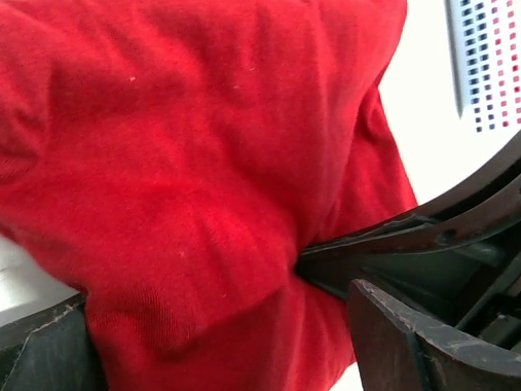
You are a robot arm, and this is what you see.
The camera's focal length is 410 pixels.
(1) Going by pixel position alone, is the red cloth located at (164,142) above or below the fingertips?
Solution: The red cloth located at (164,142) appears above the fingertips in the camera image.
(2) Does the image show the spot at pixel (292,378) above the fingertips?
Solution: No.
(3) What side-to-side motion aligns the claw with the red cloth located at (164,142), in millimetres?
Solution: It comes to 24 millimetres to the left.
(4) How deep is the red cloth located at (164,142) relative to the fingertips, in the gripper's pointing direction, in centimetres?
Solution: 3.1 centimetres forward.
